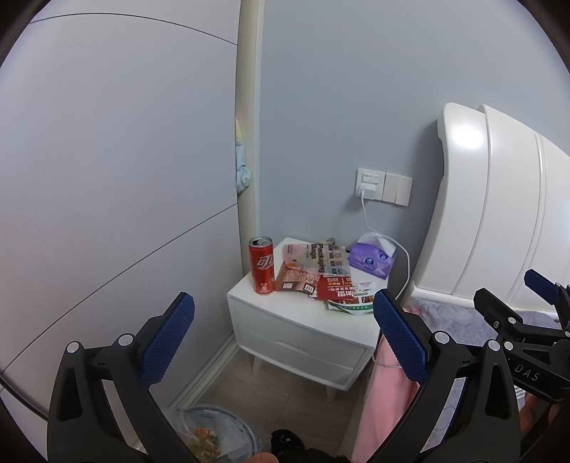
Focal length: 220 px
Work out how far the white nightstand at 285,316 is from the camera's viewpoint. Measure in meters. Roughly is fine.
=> It's 0.48 meters away.
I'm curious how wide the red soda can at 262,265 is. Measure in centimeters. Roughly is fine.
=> 5 centimeters wide.
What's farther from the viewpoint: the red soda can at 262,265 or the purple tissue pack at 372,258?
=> The purple tissue pack, it's more distant.
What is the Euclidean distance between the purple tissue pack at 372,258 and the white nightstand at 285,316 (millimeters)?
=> Just about 307 millimeters.
